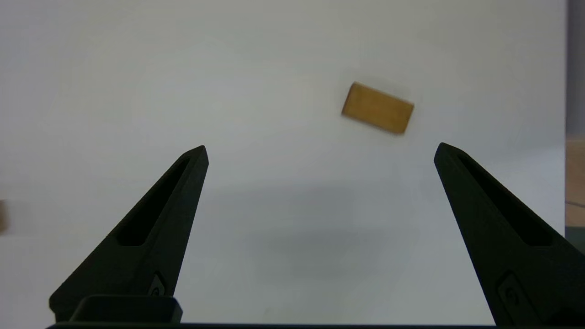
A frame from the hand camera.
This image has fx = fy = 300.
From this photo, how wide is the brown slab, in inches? Roughly 1.4 in.
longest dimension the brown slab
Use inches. Roughly 2.7 in.
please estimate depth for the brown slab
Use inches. Roughly 11.9 in.
